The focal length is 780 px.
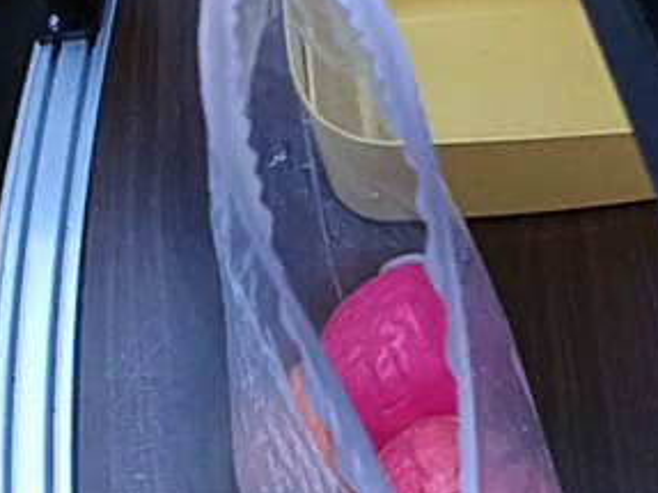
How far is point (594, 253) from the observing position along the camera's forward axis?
48.6cm

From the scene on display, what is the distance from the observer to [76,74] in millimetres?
573

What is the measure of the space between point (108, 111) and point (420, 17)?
0.24 m

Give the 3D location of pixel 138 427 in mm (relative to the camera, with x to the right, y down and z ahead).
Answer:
(-117, 107, 454)

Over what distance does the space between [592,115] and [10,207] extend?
41.9 centimetres

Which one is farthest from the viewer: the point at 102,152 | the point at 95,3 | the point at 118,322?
the point at 95,3

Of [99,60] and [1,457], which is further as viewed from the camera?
[99,60]

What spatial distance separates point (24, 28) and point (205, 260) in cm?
41.3

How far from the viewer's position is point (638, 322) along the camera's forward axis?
464 millimetres

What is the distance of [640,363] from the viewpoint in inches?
17.78

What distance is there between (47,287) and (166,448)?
138 mm

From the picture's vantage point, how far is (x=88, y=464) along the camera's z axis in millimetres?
446

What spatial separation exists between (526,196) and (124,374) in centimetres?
27.1

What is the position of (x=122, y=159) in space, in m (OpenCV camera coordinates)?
(-0.146, -0.062, 0.537)

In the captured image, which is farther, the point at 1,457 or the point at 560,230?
the point at 560,230

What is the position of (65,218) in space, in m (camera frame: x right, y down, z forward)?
(-0.183, -0.020, 0.519)

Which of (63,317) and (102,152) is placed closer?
(63,317)

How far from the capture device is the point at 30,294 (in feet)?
1.63

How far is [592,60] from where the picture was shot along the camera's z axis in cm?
54.9

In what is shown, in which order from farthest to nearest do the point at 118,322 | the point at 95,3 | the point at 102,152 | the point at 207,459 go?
the point at 95,3
the point at 102,152
the point at 118,322
the point at 207,459

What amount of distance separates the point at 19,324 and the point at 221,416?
0.501ft

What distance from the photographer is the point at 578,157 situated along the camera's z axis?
1.355ft

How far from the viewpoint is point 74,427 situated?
17.97 inches
